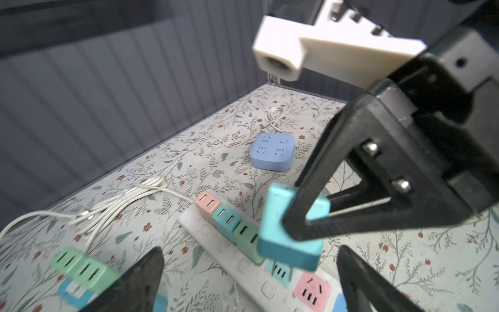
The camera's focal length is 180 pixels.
Q: If an ultrasonic sensor beside the lens pinged both, which echo would return first: the white power strip or the plug?
A: the plug
Q: Would a camera move just long enough to touch the plug be too short to touch the white power strip?
A: yes
